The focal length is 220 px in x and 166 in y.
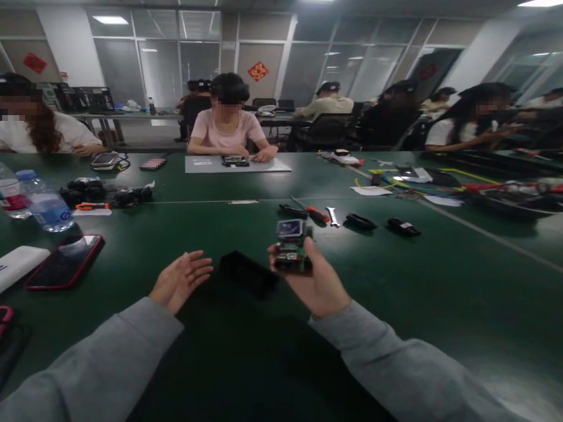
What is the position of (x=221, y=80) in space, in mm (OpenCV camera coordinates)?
(-286, -857, 1022)

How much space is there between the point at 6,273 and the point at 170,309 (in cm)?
32.8

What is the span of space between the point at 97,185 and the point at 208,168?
46.0cm

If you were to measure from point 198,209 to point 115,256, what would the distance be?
28.7cm

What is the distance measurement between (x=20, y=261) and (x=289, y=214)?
0.633 m

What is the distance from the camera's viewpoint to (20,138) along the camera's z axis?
0.899m

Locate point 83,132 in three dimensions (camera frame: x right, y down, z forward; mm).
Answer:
(-1201, -650, 1052)

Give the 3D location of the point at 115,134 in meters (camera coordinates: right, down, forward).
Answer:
(-3.168, -1.983, 3.512)

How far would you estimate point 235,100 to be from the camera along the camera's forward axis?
1.036m

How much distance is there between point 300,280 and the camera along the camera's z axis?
33.4 cm

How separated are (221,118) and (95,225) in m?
1.032

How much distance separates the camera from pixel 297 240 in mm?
348

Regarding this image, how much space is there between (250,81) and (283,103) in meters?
1.154

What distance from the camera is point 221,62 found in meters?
4.781

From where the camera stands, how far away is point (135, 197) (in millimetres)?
602

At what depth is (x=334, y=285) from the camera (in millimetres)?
314

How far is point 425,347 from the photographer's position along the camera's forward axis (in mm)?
317

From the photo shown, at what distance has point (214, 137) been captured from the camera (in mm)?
1269
